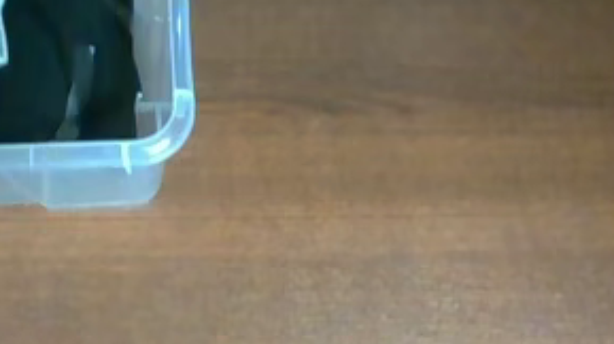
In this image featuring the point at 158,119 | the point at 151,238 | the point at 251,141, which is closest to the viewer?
the point at 158,119

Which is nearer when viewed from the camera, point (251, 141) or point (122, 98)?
point (122, 98)

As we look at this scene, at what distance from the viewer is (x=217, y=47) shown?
0.48 m

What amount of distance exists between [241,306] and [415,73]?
20.6 centimetres

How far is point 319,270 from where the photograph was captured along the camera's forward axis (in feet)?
1.44

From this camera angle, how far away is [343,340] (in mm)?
428

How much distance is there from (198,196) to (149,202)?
0.03 meters

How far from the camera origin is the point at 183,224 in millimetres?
434

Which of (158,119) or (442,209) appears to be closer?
(158,119)

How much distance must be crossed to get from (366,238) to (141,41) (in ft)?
0.62

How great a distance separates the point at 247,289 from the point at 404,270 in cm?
10.1

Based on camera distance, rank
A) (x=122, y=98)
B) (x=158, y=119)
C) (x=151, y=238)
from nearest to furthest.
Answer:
(x=158, y=119)
(x=122, y=98)
(x=151, y=238)

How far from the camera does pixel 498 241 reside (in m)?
0.47

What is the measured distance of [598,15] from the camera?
21.45 inches

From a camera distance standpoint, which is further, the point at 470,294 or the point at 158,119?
the point at 470,294

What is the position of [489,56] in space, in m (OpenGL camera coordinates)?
(0.128, 0.083, -0.516)

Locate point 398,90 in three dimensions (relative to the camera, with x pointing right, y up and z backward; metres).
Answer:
(0.061, 0.057, -0.494)

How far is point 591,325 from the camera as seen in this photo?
0.46 meters

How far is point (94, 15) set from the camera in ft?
1.26

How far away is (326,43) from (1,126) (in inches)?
9.45

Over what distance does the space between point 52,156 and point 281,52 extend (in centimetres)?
22.8

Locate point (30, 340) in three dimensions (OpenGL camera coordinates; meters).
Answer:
(-0.165, -0.101, -0.393)

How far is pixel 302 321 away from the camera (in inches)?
16.83
